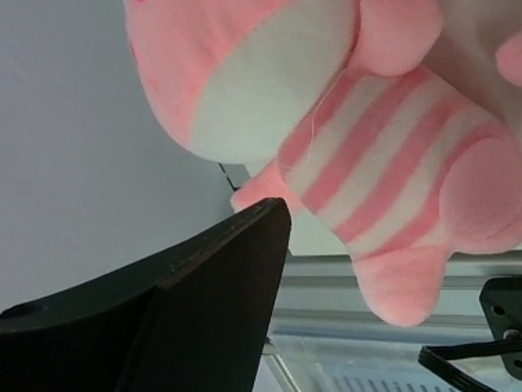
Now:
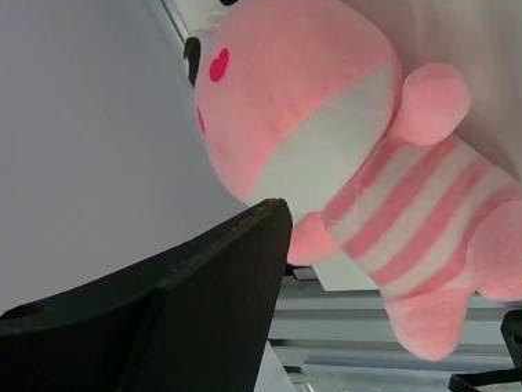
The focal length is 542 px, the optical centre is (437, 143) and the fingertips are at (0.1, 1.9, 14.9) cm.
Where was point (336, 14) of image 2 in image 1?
out of view
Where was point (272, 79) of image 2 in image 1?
out of view
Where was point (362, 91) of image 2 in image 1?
[311, 7]
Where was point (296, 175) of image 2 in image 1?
[238, 110]
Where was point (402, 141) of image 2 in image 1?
[363, 71]
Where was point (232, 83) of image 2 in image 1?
out of view
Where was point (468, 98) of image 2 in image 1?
[439, 19]
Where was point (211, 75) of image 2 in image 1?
out of view
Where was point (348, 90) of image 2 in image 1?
[293, 4]
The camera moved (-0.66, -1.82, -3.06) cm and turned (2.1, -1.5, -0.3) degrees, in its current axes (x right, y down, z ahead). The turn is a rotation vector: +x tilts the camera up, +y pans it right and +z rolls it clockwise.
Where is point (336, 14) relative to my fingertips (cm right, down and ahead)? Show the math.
Match in image 1: out of view, so can't triangulate
Estimated depth ≈ 21.7 cm
Right of the camera = (x - centre x) * depth / focal length = (336 - 437) * 21.7 / 542 = -4.0 cm
Down from the camera = (y - centre y) * depth / focal length = (14 - 143) * 21.7 / 542 = -5.2 cm
Offset = (right, down, depth) - fingertips = (-4.0, -5.2, 21.7) - (0.1, 1.9, 14.9) = (-4.1, -7.1, 6.8) cm
Would closing now pinch that exact spot? no
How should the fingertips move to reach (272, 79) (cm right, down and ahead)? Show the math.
Match in image 1: out of view, so can't triangulate
Estimated depth ≈ 20.6 cm
Right of the camera = (x - centre x) * depth / focal length = (272 - 437) * 20.6 / 542 = -6.3 cm
Down from the camera = (y - centre y) * depth / focal length = (79 - 143) * 20.6 / 542 = -2.4 cm
Offset = (right, down, depth) - fingertips = (-6.3, -2.4, 20.6) - (0.1, 1.9, 14.9) = (-6.4, -4.3, 5.7) cm
Would closing now pinch that exact spot? no
